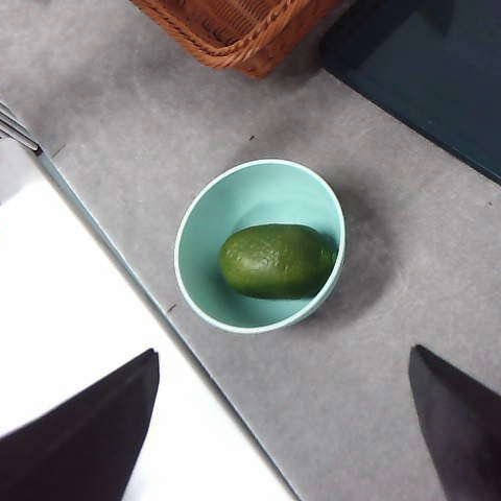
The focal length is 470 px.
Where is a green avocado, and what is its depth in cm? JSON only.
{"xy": [269, 261], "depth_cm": 30.5}
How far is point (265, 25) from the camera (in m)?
0.354
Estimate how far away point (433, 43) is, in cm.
37.4
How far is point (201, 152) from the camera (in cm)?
42.0
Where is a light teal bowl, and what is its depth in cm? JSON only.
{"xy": [262, 192], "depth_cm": 35.2}
